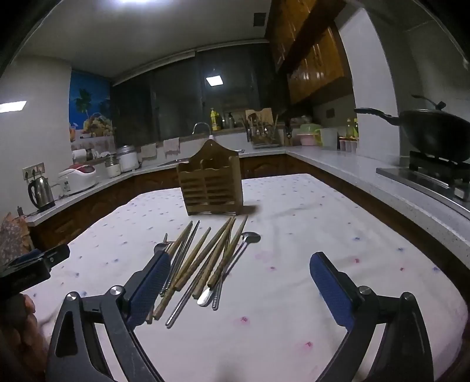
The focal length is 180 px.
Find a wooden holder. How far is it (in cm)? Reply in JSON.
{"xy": [211, 178], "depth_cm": 41.4}
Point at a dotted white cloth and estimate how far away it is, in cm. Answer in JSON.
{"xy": [273, 329], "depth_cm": 14.3}
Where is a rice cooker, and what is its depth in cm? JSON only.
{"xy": [84, 175], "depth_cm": 94.5}
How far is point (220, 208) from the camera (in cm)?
43.6
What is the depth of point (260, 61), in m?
1.722
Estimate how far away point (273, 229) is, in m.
0.334
